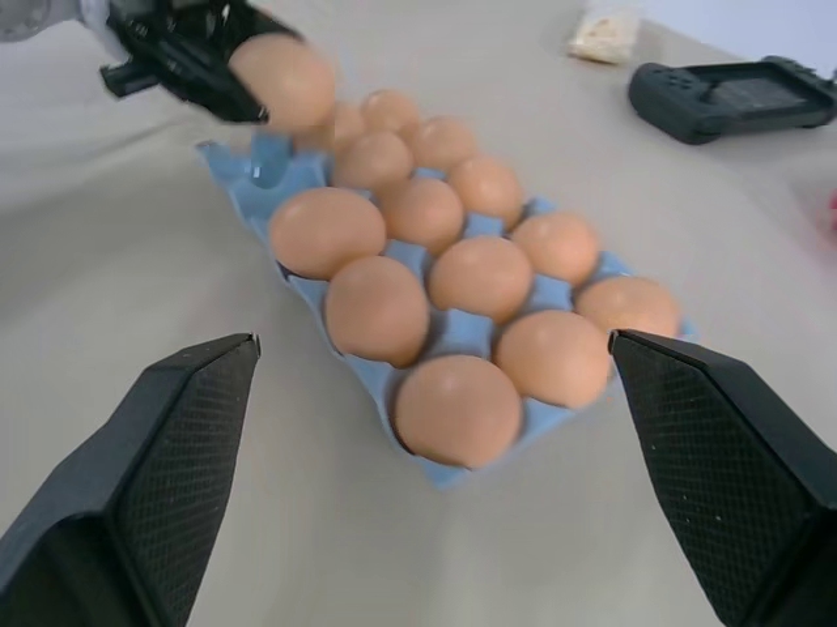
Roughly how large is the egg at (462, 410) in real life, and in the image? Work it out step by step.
Physical span ~ 4.3 cm
Opposite edges: (395, 399), (520, 420)
Span in the image = sqrt((520 - 395)**2 + (420 - 399)**2) = 127 px
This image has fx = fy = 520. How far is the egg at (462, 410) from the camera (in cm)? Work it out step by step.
Distance = focal length * physical span / span in the image = 520 * 4.3 / 127 = 17.6 cm
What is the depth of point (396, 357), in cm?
19.4
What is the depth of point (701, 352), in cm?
7.9
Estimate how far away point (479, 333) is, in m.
0.201
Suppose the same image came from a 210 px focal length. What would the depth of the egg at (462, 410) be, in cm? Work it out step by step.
Distance = focal length * physical span / span in the image = 210 * 4.3 / 127 = 7.1 cm
